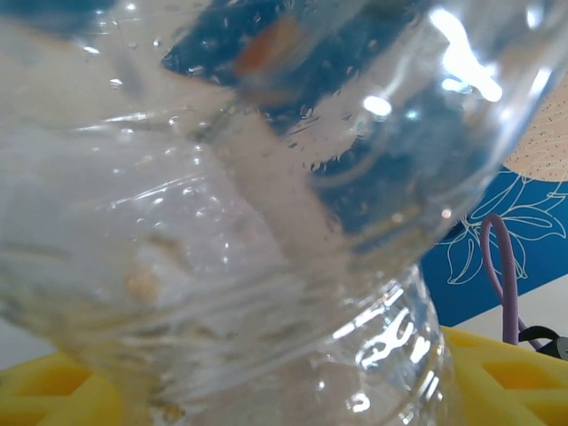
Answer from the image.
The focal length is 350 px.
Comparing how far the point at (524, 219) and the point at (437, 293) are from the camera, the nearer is the point at (524, 219).
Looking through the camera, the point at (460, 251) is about 67 cm away.
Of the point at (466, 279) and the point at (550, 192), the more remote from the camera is the point at (466, 279).
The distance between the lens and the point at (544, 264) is 60 cm.
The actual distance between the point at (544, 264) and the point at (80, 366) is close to 73 cm.
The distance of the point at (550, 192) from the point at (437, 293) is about 27 cm.
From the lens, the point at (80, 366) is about 7 cm away.
